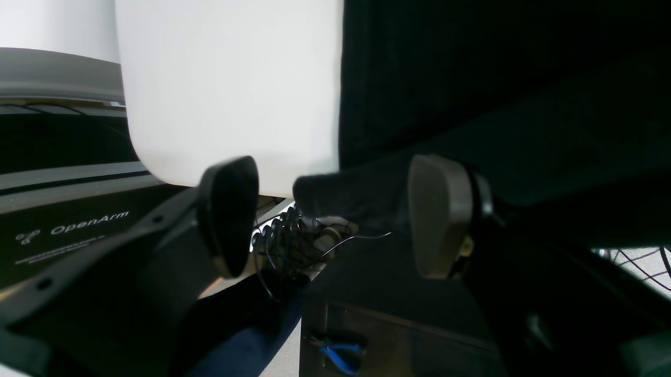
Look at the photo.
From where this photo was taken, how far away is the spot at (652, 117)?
Roughly 12.8 cm
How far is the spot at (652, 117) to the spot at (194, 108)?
Roughly 28.7 cm
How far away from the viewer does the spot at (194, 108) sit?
Roughly 23.5 cm
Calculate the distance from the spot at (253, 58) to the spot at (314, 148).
Roughly 8.1 cm
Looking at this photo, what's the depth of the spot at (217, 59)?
Roughly 22.0 cm
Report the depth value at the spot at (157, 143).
Roughly 25.3 cm
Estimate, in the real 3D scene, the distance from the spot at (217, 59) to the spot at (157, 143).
Roughly 9.6 cm
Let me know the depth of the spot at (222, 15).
Roughly 21.3 cm
